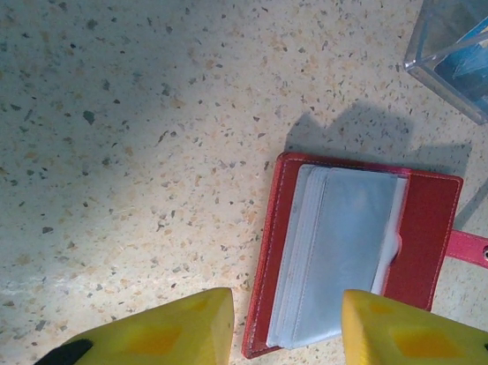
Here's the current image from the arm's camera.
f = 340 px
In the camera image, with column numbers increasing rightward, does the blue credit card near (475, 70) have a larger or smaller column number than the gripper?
larger

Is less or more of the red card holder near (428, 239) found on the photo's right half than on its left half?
more

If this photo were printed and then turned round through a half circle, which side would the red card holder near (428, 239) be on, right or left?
left

